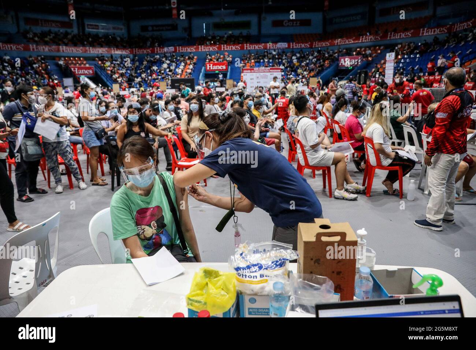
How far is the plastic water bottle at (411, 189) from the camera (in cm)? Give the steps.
Opposite edges: (412, 179), (410, 201)
Real size: about 28.5 cm
Size in the image = sqrt((412 - 410)^2 + (201 - 179)^2) = 22 px
Focal length: about 310 px
Distance = focal length * real size / size in the image = 310 * 28.5 / 22 = 401.6 cm
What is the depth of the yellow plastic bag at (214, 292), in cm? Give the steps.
Opposite edges: (185, 296), (237, 295)
Real size: about 17.2 cm
Size in the image = sqrt((237 - 185)^2 + (296 - 295)^2) = 52 px
Distance = focal length * real size / size in the image = 310 * 17.2 / 52 = 102.5 cm
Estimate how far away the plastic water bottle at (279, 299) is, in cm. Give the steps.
Opposite edges: (280, 281), (278, 317)
Real size: about 12.7 cm
Size in the image = sqrt((280 - 278)^2 + (317 - 281)^2) = 36 px
Distance = focal length * real size / size in the image = 310 * 12.7 / 36 = 109.4 cm
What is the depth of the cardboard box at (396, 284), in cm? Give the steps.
Opposite edges: (372, 290), (428, 286)
Real size: about 23.2 cm
Size in the image = sqrt((428 - 372)^2 + (290 - 286)^2) = 56 px
Distance = focal length * real size / size in the image = 310 * 23.2 / 56 = 128.4 cm
